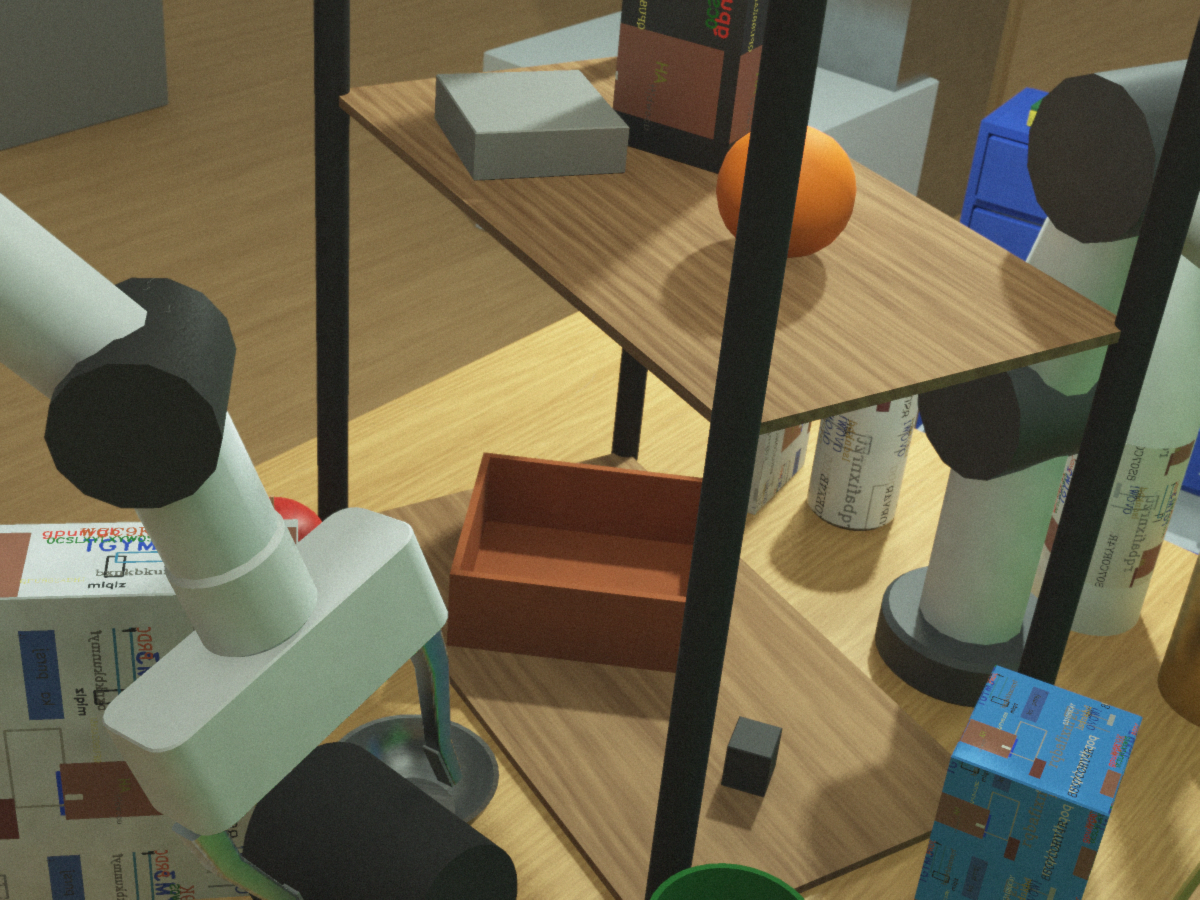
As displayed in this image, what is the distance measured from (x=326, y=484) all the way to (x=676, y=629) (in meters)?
0.265

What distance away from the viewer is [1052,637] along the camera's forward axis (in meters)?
0.896

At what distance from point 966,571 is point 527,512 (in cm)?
30.8

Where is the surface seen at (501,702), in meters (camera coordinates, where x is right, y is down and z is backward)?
(-0.060, 0.153, -1.010)

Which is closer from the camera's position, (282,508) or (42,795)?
(42,795)

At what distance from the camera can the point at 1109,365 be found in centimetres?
81.4

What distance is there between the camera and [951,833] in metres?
0.720

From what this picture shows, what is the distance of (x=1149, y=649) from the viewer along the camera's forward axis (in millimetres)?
1119

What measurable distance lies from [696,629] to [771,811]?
25.2cm

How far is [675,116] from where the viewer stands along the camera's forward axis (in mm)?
926

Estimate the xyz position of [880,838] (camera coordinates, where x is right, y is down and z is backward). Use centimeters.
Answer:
(15.8, 21.9, -93.9)

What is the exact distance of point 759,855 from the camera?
0.920 meters

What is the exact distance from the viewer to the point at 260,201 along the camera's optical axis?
120.28 inches

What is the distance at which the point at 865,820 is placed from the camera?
3.116 ft

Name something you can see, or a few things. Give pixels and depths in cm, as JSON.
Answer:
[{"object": "box", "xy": [530, 124], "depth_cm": 89.3}, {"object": "can", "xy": [862, 464], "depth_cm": 117.6}]

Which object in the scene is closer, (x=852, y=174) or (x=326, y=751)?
(x=326, y=751)

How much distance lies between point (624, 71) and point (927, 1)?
203.1 centimetres

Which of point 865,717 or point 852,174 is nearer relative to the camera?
point 852,174
